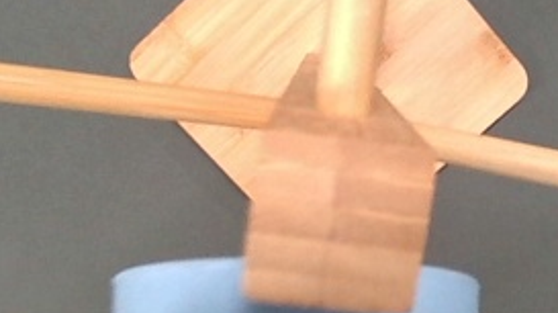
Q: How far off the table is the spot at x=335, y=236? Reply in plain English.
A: Its height is 346 mm.
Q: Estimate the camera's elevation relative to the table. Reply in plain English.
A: The camera is at 454 mm.
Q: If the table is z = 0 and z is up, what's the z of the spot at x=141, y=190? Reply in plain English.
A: Its height is 0 mm.
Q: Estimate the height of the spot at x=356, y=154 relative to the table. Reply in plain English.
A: It's 345 mm up.
